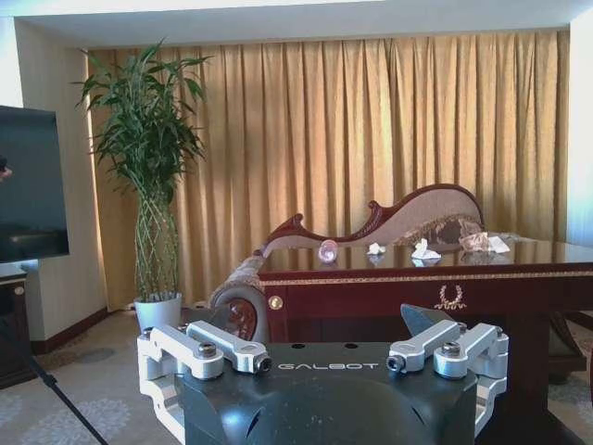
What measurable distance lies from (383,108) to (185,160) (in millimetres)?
1779

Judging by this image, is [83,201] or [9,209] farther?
[83,201]

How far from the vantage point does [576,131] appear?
8.853 feet

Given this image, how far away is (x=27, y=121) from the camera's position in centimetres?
225.6

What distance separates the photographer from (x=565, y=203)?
10.420 ft

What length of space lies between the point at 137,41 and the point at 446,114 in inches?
104.25

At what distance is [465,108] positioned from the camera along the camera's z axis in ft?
10.460

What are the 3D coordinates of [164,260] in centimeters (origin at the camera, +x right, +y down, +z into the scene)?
(-98.7, 25.5, 269.6)

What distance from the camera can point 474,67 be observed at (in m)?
3.159

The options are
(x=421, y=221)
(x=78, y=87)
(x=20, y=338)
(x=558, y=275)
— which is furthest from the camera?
(x=78, y=87)

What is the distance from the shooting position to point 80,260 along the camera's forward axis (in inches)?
117.73

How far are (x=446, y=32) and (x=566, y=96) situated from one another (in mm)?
1185

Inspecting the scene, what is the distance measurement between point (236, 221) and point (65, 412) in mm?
1869

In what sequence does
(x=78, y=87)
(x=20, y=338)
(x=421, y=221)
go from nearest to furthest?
(x=20, y=338), (x=421, y=221), (x=78, y=87)

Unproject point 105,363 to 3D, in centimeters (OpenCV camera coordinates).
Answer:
(-125.6, 89.7, 236.0)

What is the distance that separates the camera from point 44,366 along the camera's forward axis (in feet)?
7.660

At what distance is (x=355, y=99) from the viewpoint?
10.385 feet

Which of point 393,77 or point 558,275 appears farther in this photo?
point 393,77

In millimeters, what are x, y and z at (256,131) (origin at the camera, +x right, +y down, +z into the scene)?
(-366, -839, 3213)

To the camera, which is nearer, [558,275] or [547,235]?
[558,275]

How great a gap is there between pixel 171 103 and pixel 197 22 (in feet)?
1.956

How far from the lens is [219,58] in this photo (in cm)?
315.8

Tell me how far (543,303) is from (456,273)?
0.285 m
